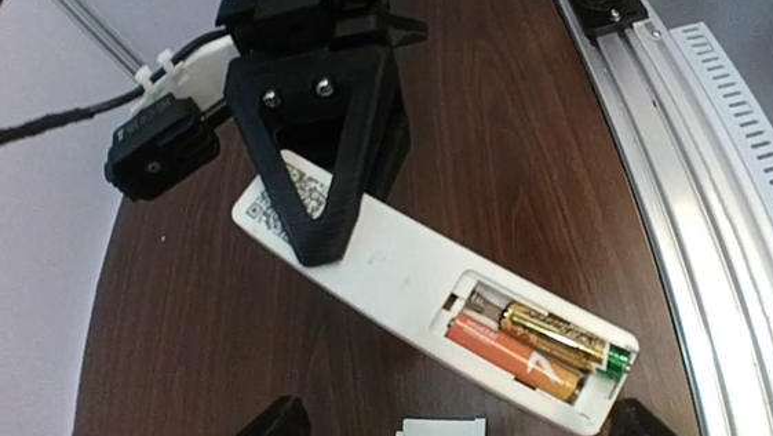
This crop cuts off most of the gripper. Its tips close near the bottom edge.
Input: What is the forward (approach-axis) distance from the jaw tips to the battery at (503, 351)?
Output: about 0.039 m
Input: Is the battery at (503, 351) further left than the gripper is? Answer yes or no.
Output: no
